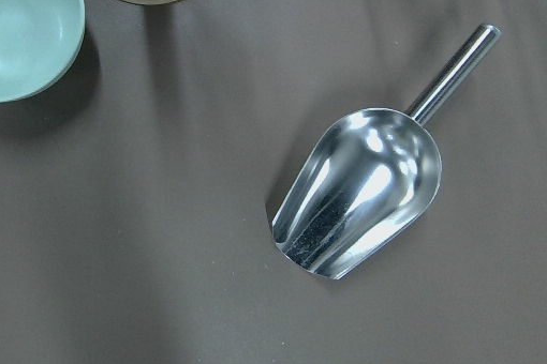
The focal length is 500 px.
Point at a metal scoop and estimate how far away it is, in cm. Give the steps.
Pixel: (367, 180)
Opposite edges: (365, 109), (434, 196)
Size in the image = sqrt((434 - 365)^2 + (196 - 109)^2) = 111 px
Actual size: about 8.5 cm
Depth = focal length * actual size / size in the image = 500 * 8.5 / 111 = 38.3 cm
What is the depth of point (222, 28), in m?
0.434
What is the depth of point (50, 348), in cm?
40.7
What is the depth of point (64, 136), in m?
0.424
